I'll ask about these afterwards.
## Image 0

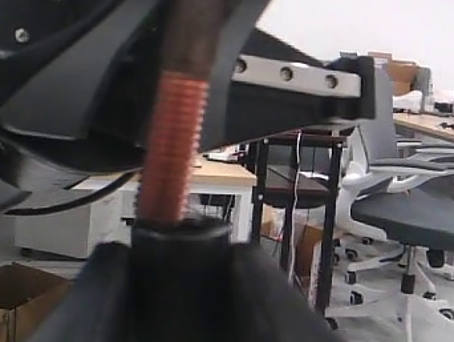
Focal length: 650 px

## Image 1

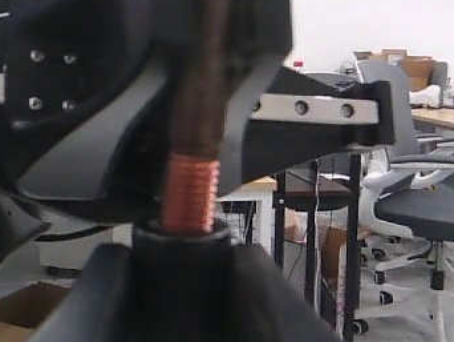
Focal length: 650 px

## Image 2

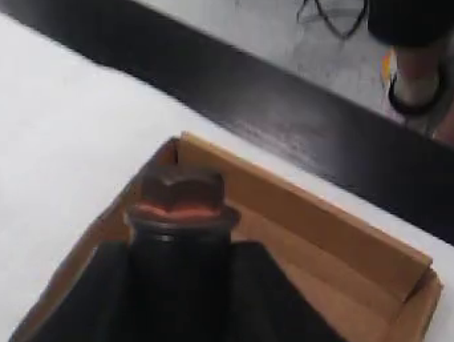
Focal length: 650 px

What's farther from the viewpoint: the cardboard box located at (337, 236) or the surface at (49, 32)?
The surface at (49, 32)
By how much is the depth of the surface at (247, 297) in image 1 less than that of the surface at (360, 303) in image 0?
281.4 centimeters
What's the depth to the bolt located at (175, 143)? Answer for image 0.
11.4 centimeters
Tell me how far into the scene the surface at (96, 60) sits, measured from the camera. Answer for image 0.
13.4 centimeters
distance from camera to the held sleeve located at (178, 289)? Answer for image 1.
10.8 centimeters
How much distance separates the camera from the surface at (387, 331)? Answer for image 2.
36.1 centimeters
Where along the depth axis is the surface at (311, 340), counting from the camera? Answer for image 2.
8.7 centimeters
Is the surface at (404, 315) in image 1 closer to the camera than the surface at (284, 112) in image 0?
No
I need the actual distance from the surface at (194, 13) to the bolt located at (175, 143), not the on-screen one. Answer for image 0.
2.3 centimeters
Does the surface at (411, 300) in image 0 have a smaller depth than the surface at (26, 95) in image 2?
No
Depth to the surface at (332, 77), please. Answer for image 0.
19.7 centimeters
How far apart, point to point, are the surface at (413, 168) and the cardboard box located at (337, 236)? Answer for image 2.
8.6 centimeters
